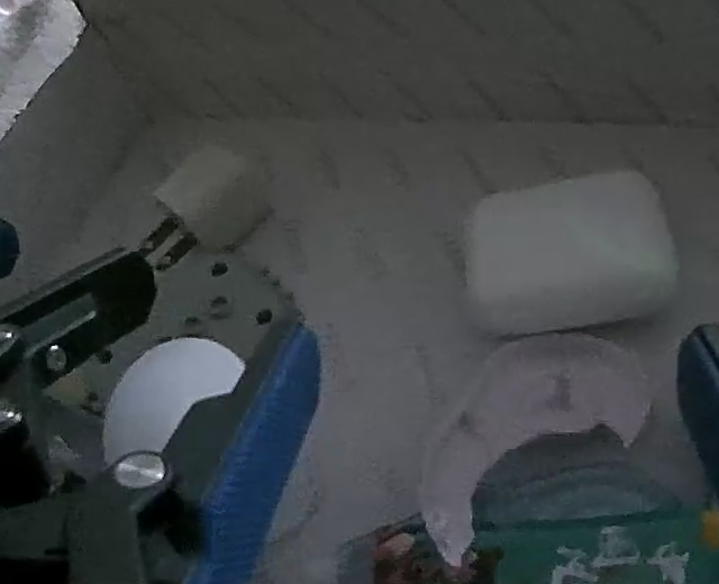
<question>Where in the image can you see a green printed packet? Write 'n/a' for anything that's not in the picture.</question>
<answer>589,580</answer>
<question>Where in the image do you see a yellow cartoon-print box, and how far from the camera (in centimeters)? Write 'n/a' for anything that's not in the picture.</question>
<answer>n/a</answer>
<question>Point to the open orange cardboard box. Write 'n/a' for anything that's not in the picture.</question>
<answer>n/a</answer>
